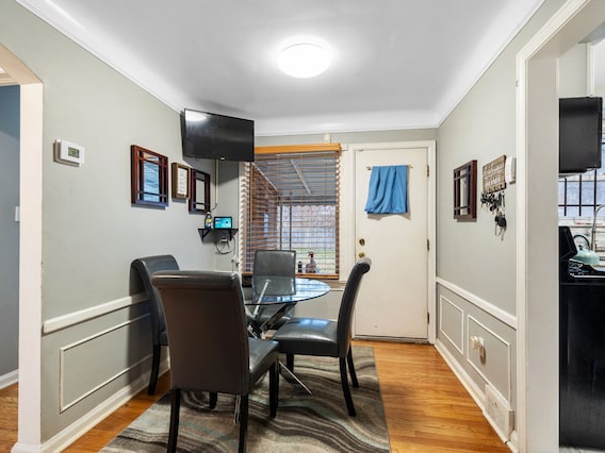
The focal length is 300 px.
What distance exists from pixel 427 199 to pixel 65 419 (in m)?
3.38

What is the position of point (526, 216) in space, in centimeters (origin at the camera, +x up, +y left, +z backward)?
(5, -115, -152)

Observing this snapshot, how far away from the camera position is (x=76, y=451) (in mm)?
1619

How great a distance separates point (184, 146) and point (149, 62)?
2.52 feet

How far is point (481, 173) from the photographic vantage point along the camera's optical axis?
210 centimetres

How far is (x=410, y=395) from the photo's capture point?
2.18 meters

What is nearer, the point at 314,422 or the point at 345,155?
the point at 314,422

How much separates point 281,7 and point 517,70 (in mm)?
1328

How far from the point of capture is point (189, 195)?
2.91m

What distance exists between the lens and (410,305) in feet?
10.6

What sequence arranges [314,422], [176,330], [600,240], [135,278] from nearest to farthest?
[176,330], [314,422], [135,278], [600,240]

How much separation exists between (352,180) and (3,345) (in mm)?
3351

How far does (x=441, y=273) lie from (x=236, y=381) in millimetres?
2349

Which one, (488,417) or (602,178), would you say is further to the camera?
(602,178)

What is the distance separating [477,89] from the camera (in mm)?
2170

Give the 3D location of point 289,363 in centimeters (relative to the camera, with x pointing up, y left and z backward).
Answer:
(-110, 11, -240)

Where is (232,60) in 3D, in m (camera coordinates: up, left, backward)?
(1.23, 0.51, -2.19)

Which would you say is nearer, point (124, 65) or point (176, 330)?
point (176, 330)

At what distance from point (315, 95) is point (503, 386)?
263cm

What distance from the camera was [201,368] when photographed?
148 centimetres

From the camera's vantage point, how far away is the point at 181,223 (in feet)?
9.38

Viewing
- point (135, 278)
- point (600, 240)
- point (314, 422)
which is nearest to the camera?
point (314, 422)

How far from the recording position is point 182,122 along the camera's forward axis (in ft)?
9.27
